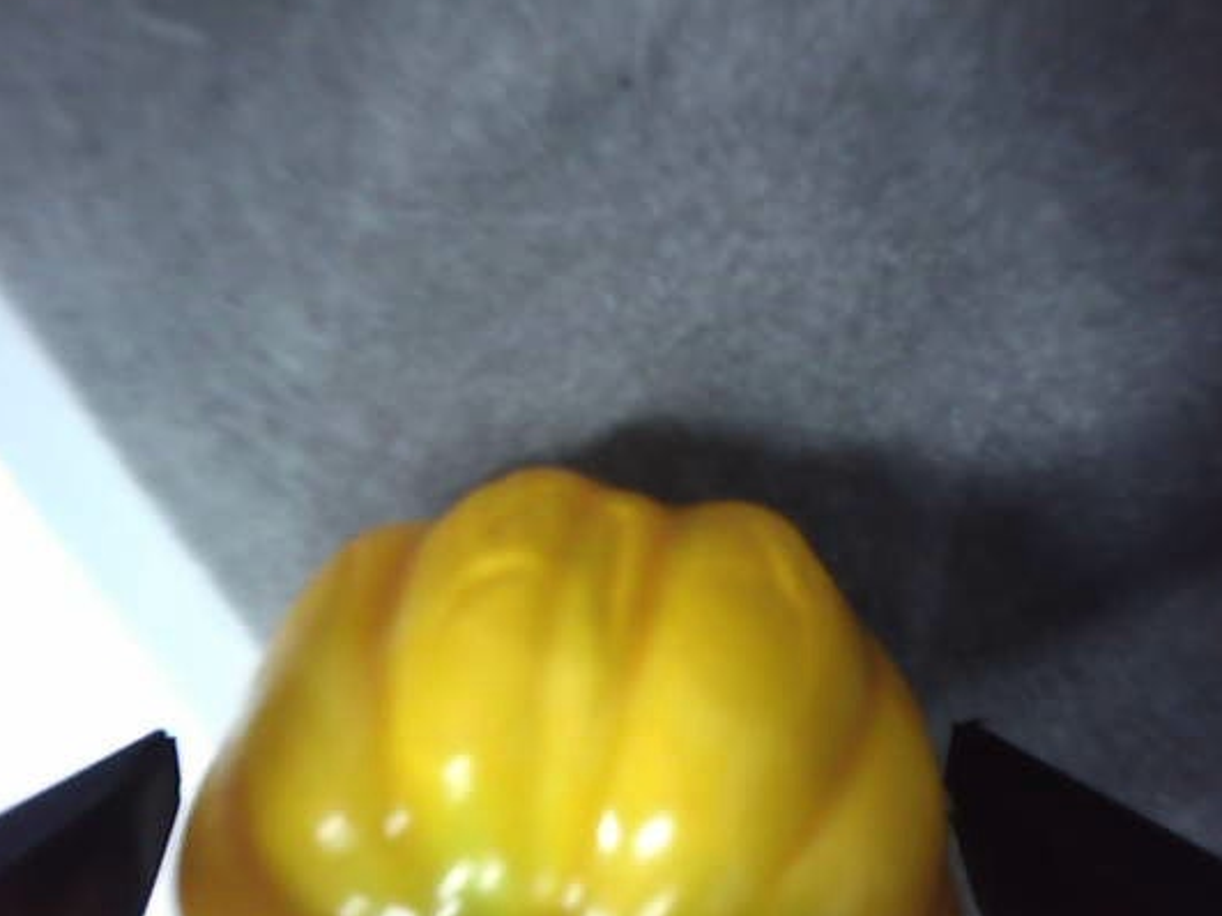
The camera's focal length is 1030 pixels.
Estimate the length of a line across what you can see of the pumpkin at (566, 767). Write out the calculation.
Real size ≈ 6.6 cm
Edges: (215, 767), (937, 767)
Size in pixels = 937 - 215 = 722 px
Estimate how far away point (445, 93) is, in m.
0.121
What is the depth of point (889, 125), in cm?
11.2
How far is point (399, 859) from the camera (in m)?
0.087
